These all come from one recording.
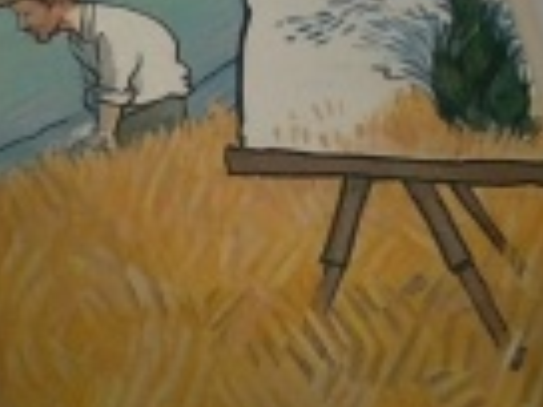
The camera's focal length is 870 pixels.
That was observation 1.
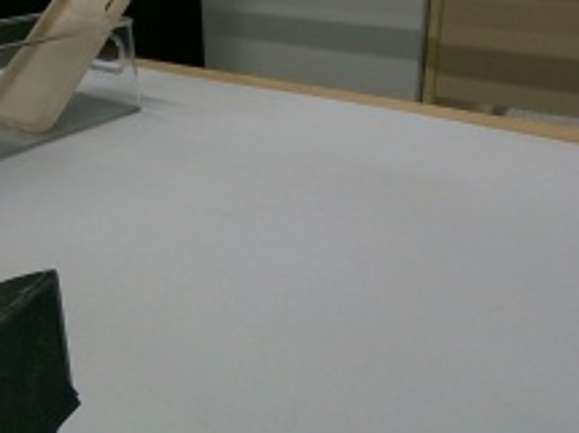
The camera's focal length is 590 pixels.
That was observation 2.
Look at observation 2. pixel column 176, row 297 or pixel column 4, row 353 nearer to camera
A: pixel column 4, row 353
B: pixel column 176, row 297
A
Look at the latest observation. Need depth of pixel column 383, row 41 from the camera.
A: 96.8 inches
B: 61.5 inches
B
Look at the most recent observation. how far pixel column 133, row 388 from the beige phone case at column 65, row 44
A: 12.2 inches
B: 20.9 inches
A
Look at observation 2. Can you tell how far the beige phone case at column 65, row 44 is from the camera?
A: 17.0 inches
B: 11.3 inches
A
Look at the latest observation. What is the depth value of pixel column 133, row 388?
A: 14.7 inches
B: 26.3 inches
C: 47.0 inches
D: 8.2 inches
D
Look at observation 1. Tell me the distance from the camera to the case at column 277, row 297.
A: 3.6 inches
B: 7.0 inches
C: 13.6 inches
A
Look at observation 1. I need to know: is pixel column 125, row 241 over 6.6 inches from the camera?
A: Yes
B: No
B
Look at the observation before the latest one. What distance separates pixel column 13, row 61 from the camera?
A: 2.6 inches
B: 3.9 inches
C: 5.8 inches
B
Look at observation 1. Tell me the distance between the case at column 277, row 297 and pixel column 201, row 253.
0.4 inches
